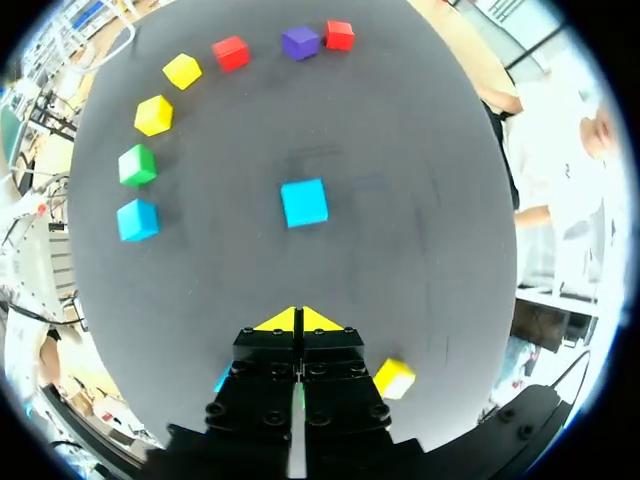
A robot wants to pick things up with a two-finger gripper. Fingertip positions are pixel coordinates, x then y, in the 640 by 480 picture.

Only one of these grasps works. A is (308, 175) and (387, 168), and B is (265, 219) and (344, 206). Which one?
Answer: B

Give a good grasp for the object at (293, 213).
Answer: [[272, 212], [334, 199]]

